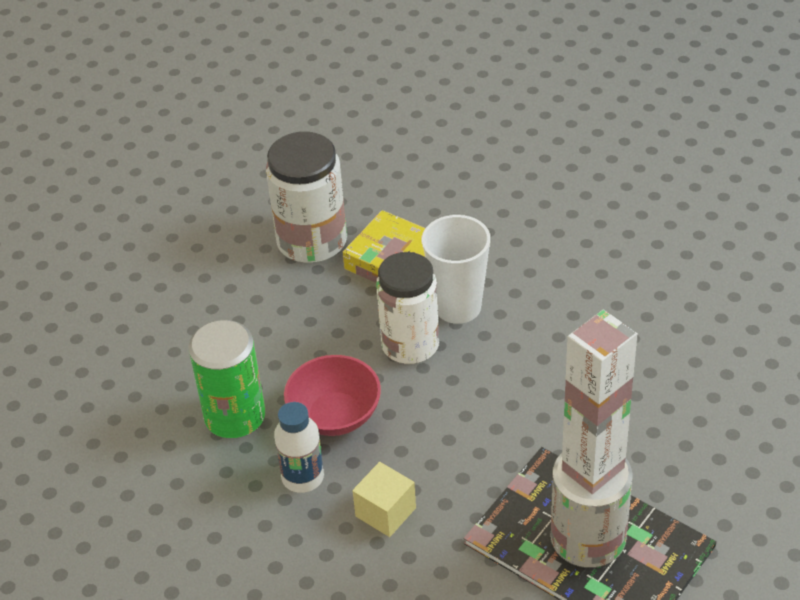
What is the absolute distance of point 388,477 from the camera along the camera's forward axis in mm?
1578

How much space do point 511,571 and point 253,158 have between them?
68.7 cm

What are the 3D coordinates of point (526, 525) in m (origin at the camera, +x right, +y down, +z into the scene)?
(0.126, 0.224, 1.571)

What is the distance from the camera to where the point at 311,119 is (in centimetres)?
202.7

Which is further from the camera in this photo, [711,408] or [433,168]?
[433,168]

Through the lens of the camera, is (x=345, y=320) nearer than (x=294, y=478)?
No

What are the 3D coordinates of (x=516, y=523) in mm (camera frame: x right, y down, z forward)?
(116, 223, 1574)

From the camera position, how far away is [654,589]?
1514 millimetres

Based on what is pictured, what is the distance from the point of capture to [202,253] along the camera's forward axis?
6.134ft

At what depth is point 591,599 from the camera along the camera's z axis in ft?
4.953

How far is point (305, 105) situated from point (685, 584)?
2.773 feet

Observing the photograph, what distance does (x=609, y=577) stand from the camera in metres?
1.526

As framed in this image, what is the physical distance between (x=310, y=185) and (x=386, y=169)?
215 mm

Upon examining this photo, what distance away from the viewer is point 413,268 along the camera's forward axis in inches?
65.68

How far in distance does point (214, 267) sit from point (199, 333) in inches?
9.73

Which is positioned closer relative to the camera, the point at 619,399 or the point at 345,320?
the point at 619,399

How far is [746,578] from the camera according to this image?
1529 millimetres

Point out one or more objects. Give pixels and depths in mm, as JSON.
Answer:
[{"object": "jar", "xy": [306, 196], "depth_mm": 1766}, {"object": "cup", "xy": [458, 276], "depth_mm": 1706}]
